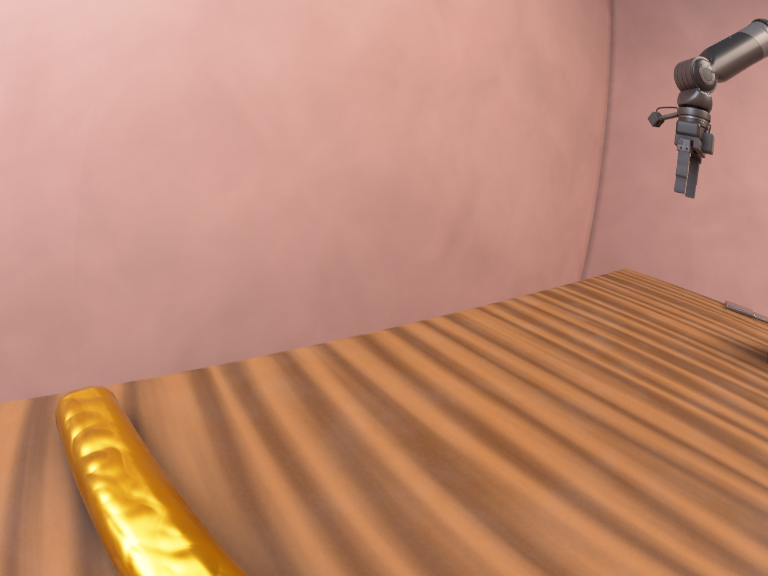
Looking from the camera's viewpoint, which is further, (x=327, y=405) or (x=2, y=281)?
(x=2, y=281)

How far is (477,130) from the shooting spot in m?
1.37

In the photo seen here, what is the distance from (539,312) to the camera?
411 mm

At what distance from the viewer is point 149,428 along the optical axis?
0.18 m

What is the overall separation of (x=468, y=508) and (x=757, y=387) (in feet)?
1.13

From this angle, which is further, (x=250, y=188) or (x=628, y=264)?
(x=628, y=264)

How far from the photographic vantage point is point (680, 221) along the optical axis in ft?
5.65

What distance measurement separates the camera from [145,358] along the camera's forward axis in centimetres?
91.4

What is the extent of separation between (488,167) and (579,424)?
139.7 cm

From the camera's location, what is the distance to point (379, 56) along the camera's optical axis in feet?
3.42

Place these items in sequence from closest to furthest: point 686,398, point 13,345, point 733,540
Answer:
point 733,540 → point 686,398 → point 13,345

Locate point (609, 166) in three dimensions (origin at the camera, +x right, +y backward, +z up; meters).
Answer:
(1.355, -2.026, 0.730)

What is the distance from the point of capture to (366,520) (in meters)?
0.15

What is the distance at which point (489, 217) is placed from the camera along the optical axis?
1.56 m

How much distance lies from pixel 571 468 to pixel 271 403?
177mm

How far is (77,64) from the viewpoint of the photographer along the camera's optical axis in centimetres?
59.2

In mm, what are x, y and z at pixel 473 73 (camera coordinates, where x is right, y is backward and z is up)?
(328, -1273, 786)

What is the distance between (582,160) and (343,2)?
157.4 centimetres

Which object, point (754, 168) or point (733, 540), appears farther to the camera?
point (754, 168)

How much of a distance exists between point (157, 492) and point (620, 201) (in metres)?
2.48

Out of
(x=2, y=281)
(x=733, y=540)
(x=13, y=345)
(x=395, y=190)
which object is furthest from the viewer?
(x=395, y=190)

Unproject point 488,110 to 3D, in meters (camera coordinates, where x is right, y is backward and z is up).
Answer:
(0.401, -1.374, 0.682)

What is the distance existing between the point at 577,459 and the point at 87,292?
3.352 ft
